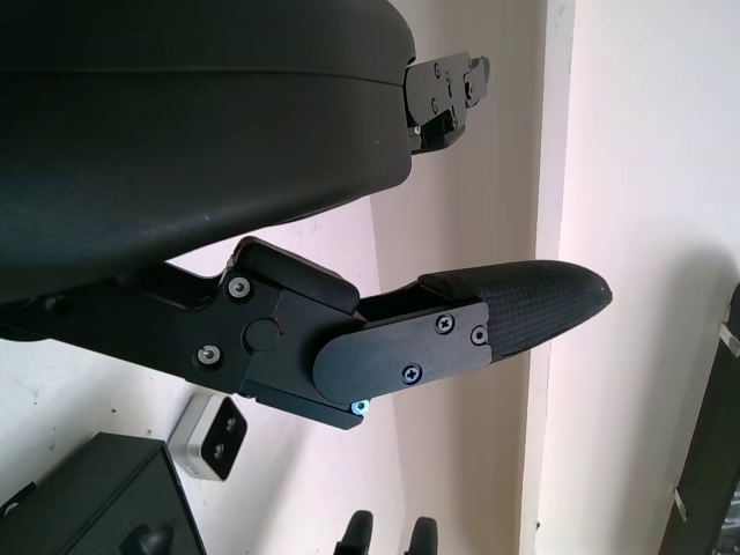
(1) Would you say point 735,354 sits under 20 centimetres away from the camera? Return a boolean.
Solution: false
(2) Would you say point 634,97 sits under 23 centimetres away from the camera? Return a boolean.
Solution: false
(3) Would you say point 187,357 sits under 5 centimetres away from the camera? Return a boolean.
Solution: false
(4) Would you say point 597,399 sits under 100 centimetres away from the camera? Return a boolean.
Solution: true
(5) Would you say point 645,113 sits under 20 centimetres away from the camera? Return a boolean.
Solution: false
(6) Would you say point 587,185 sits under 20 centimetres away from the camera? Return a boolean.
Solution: false
